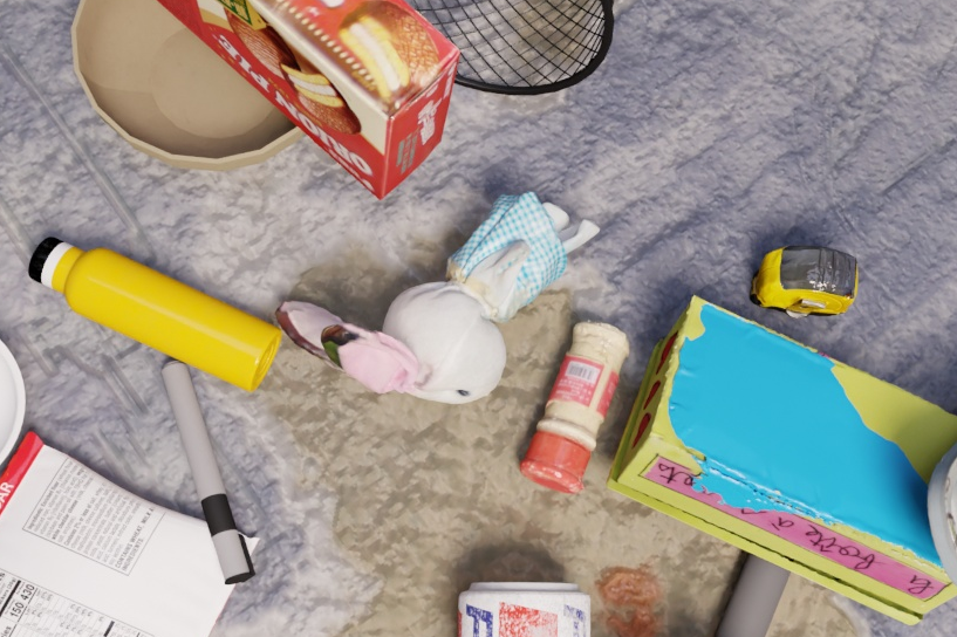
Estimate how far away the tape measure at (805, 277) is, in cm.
72.0
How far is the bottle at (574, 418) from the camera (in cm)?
68.5
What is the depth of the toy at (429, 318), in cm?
67.1
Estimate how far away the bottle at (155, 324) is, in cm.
64.3
